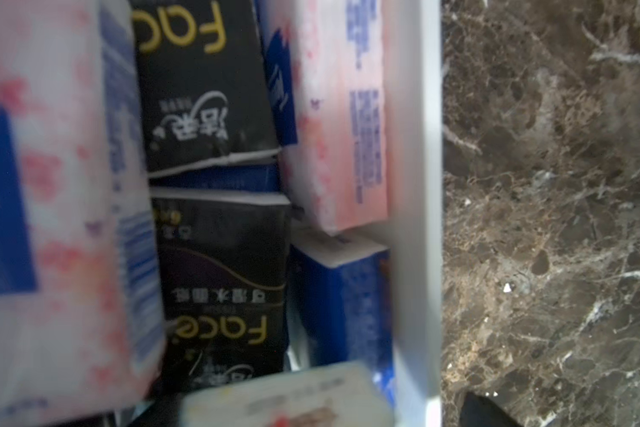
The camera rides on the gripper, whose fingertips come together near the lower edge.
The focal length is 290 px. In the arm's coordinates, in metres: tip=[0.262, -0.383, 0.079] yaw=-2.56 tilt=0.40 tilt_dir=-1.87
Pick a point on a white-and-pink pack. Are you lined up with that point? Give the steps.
White-and-pink pack: pixel (320, 34)
Spot straight below the gripper: (323, 410)
Offset right in the picture ≈ 0.000 m
Offset up in the picture ≈ 0.104 m
Picture right, in the arm's axes = (cos(yaw), sin(yaw)) = (cos(-2.56), sin(-2.56)) = (-0.836, -0.549)
Picture up, in the arm's axes = (-sin(yaw), cos(yaw)) = (0.549, -0.836)
Move = offset right · picture right + offset up · picture up = 0.000 · (-0.836, -0.549) + 0.104 · (0.549, -0.836) = (0.057, -0.087) m
Goal = tip + move = (0.262, -0.383) + (0.057, -0.087) = (0.319, -0.470) m
Length of the move = √(0.057² + (-0.087)²) = 0.104 m
Lined up (within 0.02 m)? 0.104 ≥ 0.02, so no
